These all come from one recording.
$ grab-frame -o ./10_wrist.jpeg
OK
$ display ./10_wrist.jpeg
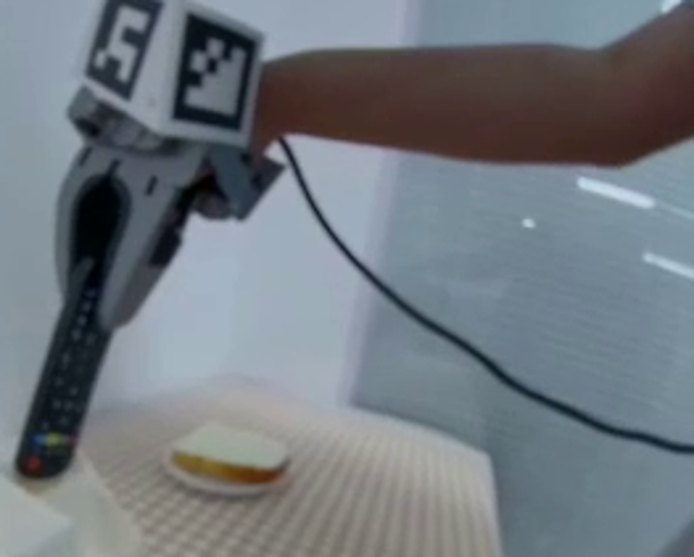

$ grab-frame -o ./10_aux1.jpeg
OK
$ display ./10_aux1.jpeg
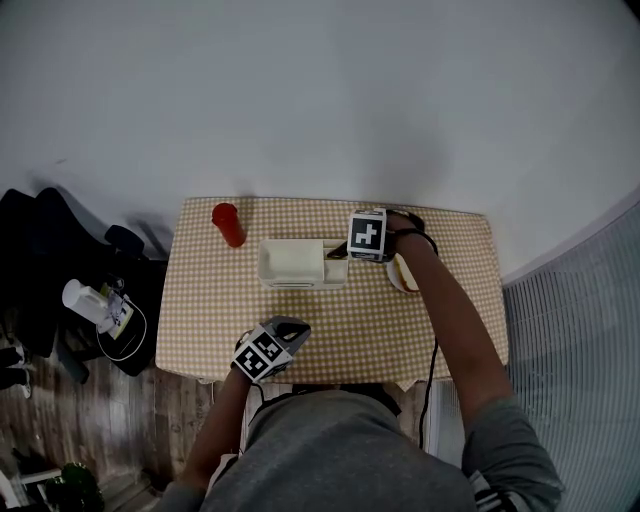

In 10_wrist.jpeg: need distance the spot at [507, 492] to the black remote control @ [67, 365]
around 828 mm
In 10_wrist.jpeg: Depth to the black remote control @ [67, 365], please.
around 204 mm
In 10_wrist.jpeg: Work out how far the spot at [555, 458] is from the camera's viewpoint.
around 720 mm
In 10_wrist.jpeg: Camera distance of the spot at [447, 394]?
around 775 mm
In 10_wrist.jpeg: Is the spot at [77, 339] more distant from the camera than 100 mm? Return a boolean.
true
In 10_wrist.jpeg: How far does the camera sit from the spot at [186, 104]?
around 194 mm
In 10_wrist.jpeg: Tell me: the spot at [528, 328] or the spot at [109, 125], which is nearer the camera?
the spot at [109, 125]
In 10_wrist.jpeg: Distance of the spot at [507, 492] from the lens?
around 732 mm
